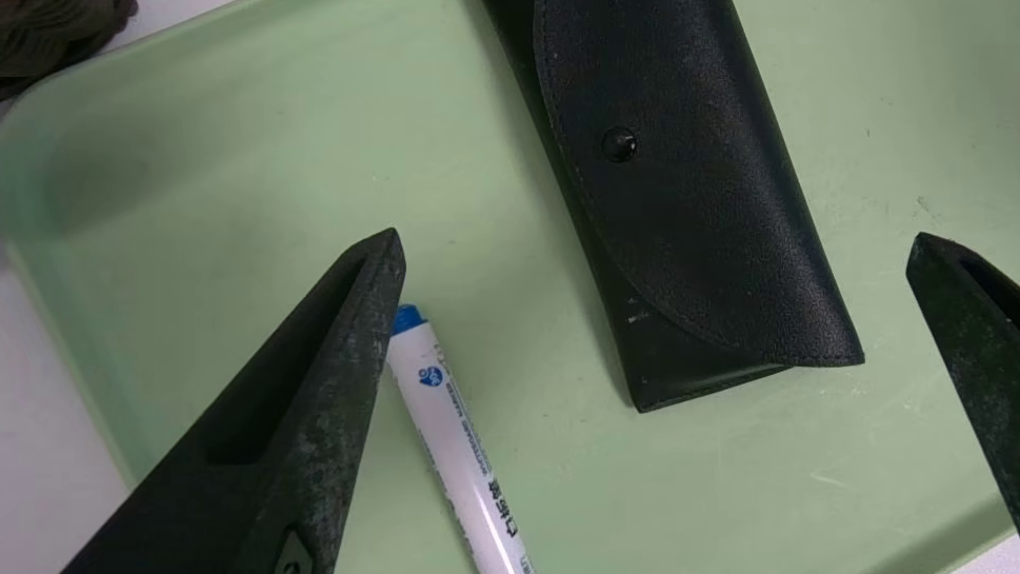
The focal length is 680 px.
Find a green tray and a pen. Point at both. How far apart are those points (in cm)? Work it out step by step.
Green tray: pixel (311, 122), depth ≈ 22.1 cm
Pen: pixel (419, 368), depth ≈ 20.5 cm
Gap across the image ≈ 8.8 cm
Depth gap = 22.1 - 20.5 = 1.6 cm
Total distance = √(gap across the image² + depth gap²) = √(8.8² + 1.6²) = 8.9 cm
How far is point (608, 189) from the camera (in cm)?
20.0
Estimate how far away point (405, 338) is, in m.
0.206
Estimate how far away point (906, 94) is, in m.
0.246
